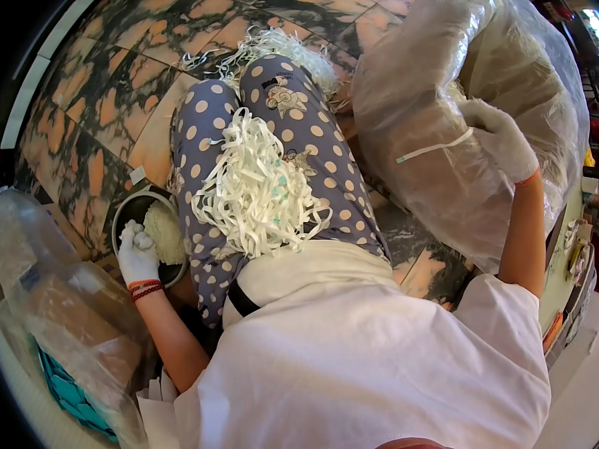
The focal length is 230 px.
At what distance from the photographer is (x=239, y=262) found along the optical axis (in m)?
0.35

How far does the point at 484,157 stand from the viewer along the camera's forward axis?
0.23m

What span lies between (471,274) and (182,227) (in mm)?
1225

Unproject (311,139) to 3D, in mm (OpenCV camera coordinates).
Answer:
(15, -123, 317)

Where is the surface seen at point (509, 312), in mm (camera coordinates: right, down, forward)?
(254, 106, 177)

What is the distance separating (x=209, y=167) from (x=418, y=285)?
915mm

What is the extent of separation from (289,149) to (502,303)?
14.38 inches

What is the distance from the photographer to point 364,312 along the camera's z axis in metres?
0.23

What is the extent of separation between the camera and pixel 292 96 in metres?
0.30

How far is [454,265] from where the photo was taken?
88.7cm

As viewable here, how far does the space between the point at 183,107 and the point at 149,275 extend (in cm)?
28.5

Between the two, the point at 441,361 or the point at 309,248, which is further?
the point at 309,248

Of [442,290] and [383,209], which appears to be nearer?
[383,209]

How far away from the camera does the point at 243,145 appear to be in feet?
0.98

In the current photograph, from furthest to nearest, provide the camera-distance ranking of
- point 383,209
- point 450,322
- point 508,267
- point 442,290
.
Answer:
1. point 442,290
2. point 383,209
3. point 508,267
4. point 450,322

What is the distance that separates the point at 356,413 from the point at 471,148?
0.33 meters

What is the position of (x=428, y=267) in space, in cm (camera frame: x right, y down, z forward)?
(55.5, 18.2, 87.2)

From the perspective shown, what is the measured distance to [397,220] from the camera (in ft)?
2.65

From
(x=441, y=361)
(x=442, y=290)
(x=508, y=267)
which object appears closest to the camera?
(x=441, y=361)

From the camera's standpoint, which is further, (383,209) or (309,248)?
(383,209)

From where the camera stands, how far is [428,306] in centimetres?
22.3

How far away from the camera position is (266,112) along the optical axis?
312mm

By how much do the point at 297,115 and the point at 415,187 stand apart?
246 mm
